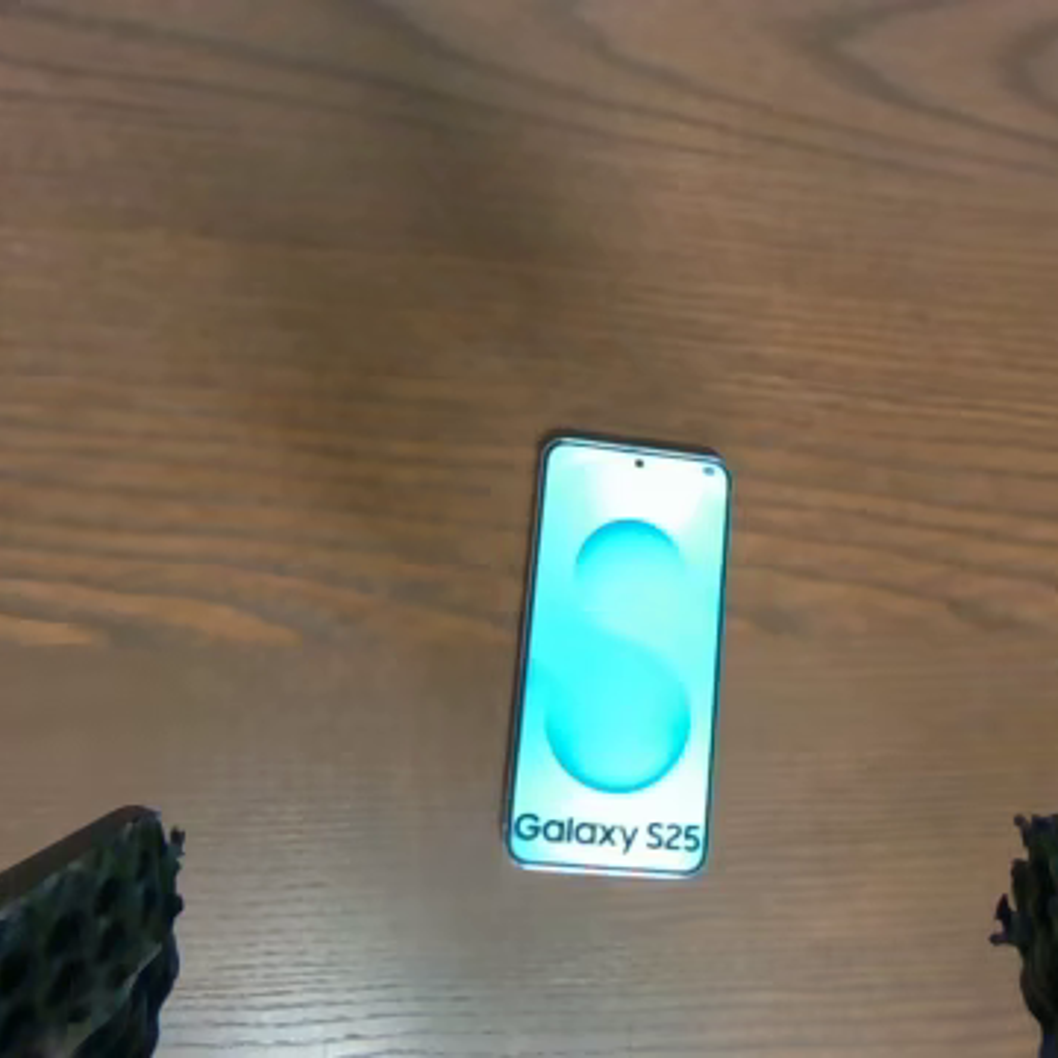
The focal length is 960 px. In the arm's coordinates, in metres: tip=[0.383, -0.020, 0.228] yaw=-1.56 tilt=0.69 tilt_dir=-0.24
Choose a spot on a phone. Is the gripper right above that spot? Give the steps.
Phone: pixel (621, 630)
Spot straight below the gripper: (445, 769)
Gap right in the image ≈ 0.058 m
Gap up in the image ≈ 0.047 m
Image right, in the arm's axes = (cos(yaw), sin(yaw)) = (cos(-1.56), sin(-1.56)) = (0.011, -1.000)
Image up, in the arm's axes = (-sin(yaw), cos(yaw)) = (1.000, 0.011)
Move = gap right × image right + gap up × image up = 0.058 × (0.011, -1.000) + 0.047 × (1.000, 0.011) = (0.048, -0.057) m
Target = tip + move = (0.383, -0.020) + (0.048, -0.057) = (0.431, -0.077) m
Length of the move = √(0.048² + (-0.057)²) = 0.075 m
Lined up (within 0.02 m)? 0.075 ≥ 0.02, so no
